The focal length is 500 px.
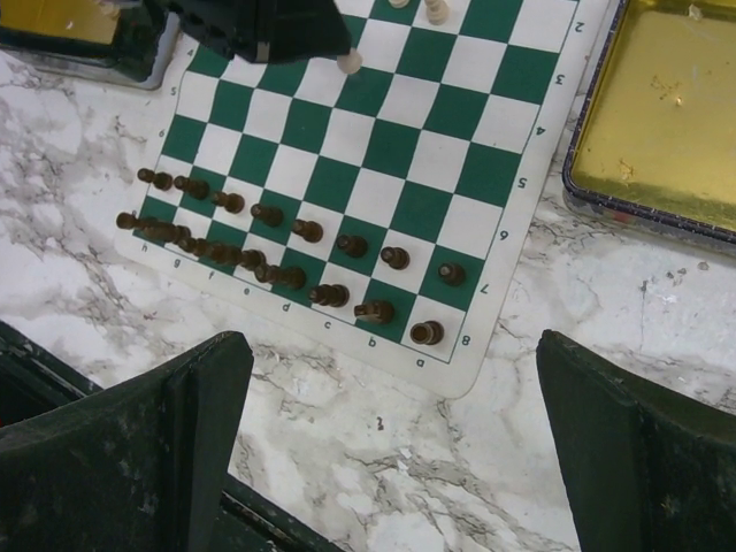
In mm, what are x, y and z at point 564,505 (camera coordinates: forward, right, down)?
(300, 123, 143)

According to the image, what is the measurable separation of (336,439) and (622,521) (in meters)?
0.29

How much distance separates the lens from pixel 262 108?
1.337 ft

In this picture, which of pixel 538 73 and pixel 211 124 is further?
pixel 211 124

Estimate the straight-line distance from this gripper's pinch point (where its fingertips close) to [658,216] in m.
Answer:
0.18

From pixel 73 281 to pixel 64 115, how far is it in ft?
0.52

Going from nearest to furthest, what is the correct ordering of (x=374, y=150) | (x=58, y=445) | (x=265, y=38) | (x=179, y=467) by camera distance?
(x=58, y=445)
(x=179, y=467)
(x=265, y=38)
(x=374, y=150)

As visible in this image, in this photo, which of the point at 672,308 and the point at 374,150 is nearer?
the point at 672,308

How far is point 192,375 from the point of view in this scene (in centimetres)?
11.4

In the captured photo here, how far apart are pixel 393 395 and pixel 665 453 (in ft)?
0.93

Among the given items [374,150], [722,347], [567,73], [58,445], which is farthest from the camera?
[374,150]

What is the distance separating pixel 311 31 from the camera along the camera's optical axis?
0.29 m

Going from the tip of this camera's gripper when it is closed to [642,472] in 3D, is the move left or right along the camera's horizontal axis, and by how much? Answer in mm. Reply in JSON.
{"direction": "right", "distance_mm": 39}

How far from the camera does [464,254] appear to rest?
337 millimetres

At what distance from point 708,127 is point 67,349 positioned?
20.93 inches

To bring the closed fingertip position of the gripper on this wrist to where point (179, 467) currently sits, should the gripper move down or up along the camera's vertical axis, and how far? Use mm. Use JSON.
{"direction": "down", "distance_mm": 21}

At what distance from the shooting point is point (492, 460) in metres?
0.32

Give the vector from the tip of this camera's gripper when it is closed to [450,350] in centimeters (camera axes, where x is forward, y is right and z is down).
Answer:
(18.6, 4.9, 3.0)

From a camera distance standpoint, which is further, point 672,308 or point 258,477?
point 258,477

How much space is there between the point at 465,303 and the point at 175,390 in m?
0.25

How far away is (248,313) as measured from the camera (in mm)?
397

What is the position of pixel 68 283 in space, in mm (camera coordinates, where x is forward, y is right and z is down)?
(473, -271, 7)

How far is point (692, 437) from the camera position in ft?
0.22

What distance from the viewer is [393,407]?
0.35m

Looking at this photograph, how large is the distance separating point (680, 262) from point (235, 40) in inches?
10.97

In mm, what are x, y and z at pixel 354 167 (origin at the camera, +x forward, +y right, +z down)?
(374, -9, -81)

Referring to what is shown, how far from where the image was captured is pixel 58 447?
7.3cm
